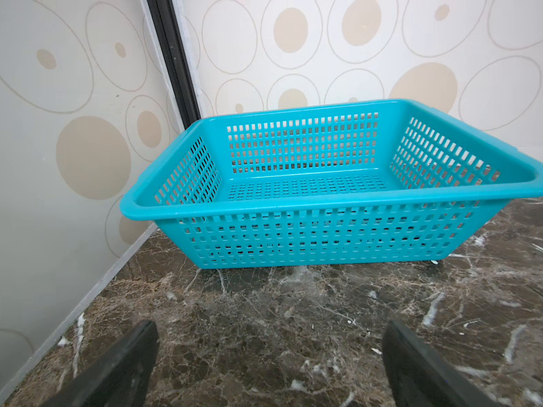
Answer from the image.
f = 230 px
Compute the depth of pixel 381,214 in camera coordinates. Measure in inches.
Approx. 7.4 inches.
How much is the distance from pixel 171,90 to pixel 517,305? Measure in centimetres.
Approx. 55.9 centimetres.
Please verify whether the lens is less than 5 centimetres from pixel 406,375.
No.
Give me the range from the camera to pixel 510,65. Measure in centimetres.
Approx. 34.9 centimetres.
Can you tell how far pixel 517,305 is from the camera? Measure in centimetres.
Approx. 20.3 centimetres.
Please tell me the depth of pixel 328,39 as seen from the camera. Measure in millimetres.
Approx. 379 millimetres.
